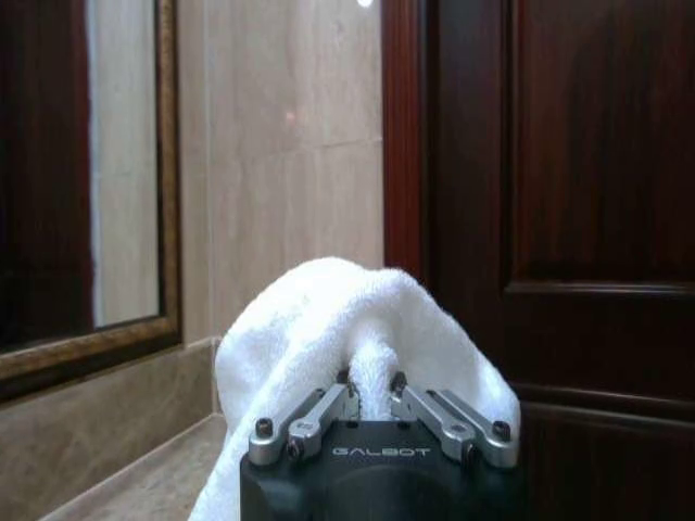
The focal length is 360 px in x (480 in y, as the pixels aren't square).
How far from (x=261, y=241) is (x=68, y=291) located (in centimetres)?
32.9

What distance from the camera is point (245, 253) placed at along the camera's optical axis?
731mm

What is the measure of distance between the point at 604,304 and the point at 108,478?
0.82 m

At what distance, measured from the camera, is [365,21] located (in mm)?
645

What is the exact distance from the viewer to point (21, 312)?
100.1 cm

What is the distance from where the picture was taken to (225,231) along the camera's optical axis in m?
0.75

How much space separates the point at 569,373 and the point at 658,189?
265 millimetres

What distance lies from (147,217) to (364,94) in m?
0.55

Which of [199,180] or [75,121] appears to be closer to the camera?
[199,180]

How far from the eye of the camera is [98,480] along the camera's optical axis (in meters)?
0.52

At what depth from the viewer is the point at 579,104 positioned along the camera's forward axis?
610mm

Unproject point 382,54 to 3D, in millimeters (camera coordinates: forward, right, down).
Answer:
(601, 49, -263)

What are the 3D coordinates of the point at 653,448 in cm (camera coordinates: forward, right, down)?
(58.1, 49.0, 23.0)

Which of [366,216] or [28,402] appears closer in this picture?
[28,402]

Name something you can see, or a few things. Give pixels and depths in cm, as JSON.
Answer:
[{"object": "white towel", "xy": [348, 327], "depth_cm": 20.8}]

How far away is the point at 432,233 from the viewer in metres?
0.65

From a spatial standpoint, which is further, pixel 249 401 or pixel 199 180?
pixel 199 180

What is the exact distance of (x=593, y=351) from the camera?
1.989 feet
